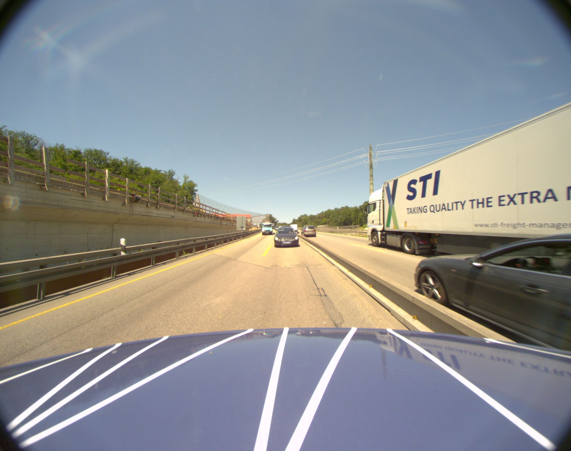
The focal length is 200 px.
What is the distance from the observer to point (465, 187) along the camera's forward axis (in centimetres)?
654

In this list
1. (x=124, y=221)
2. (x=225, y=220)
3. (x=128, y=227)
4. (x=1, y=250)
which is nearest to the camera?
(x=1, y=250)

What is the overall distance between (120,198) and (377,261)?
47.9ft

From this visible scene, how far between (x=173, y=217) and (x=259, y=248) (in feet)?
28.9

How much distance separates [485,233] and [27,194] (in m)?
15.7

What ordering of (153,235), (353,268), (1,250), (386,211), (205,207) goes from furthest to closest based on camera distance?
(205,207) → (153,235) → (386,211) → (1,250) → (353,268)

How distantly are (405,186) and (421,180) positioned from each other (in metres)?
1.20

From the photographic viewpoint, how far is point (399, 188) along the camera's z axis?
33.8ft

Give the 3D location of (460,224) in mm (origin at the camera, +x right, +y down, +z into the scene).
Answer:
(5873, -125, 6763)

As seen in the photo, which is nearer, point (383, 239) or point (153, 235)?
point (383, 239)

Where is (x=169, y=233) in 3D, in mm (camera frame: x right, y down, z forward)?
(-11107, 570, 19102)

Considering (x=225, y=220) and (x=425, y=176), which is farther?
(x=225, y=220)

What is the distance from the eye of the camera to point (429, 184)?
8173 mm

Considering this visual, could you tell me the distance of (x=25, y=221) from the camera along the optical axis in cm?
815

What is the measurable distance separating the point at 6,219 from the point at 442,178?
53.8ft

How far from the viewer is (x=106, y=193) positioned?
34.9ft

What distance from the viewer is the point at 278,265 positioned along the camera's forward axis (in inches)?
342

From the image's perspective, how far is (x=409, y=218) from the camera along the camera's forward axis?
956 centimetres

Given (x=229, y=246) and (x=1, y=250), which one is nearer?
(x=1, y=250)

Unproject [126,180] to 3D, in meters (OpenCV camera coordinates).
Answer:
(-9.65, -2.83, 12.08)

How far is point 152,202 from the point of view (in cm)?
1493

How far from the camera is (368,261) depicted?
929 cm

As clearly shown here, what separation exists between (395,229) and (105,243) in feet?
55.3
